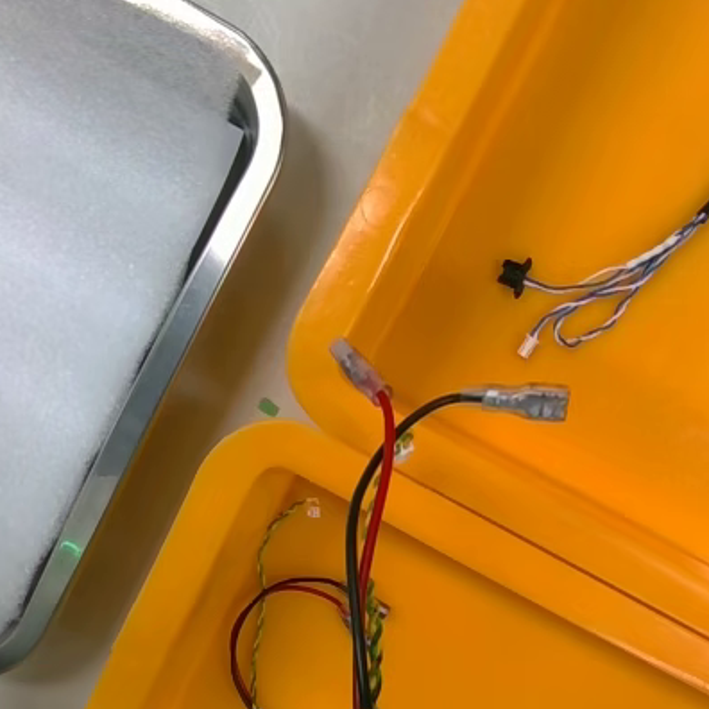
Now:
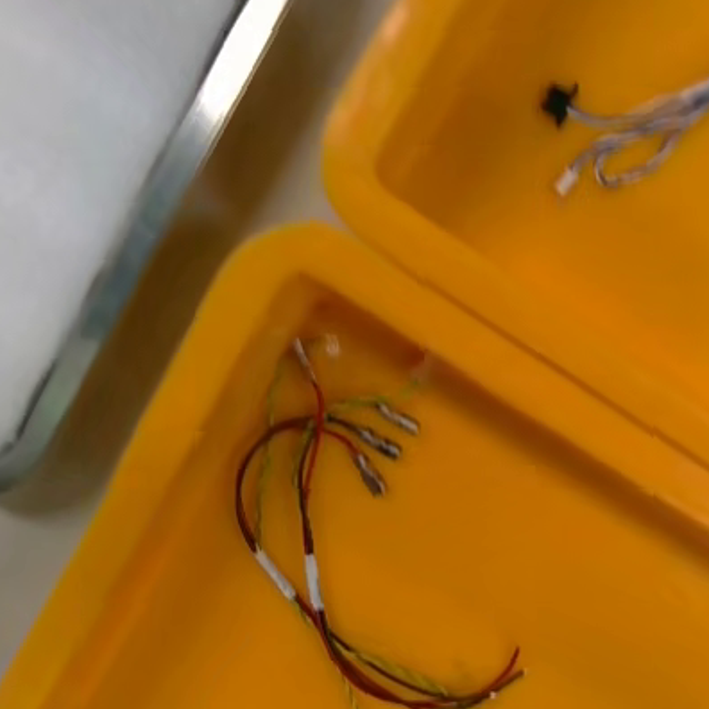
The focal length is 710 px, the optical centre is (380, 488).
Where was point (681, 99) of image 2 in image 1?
[629, 268]
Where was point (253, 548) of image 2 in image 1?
[250, 708]
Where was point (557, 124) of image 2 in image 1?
[515, 294]
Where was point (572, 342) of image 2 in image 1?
[536, 514]
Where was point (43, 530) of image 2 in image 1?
[47, 697]
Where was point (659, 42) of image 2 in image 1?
[603, 216]
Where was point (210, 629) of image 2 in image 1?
out of view
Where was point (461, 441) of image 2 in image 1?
[447, 593]
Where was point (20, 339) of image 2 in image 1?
[22, 519]
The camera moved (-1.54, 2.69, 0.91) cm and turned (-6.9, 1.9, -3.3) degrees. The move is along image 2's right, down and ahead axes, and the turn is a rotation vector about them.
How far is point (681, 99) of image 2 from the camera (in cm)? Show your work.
Match in image 1: (629, 268)
Lens distortion: small
Without the rotation = (629, 268) rotated by (6.9, -1.9, 3.3) degrees = (628, 188)
Parallax in y = 188 - 99 = 89 px
Pixels from centre = 188 - 488 = -300 px
Depth = (focal length * move down - pixels from centre * move ahead) / parallax = (710 * 2.69 - (-300) * 0.91) / 89 = (1909.9 - (-273)) / 89 = 2182.9 / 89 = 24.5 cm
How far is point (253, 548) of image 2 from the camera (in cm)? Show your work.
Match in image 1: (250, 708)
Lens distortion: small
Without the rotation = (250, 708) rotated by (6.9, -1.9, 3.3) degrees = (220, 610)
Parallax in y = 610 - 548 = 62 px
Pixels from centre = 610 - 488 = 122 px
Depth = (focal length * move down - pixels from centre * move ahead) / parallax = (710 * 2.69 - 122 * 0.91) / 62 = (1909.9 - 111.02) / 62 = 1798.88 / 62 = 29.0 cm
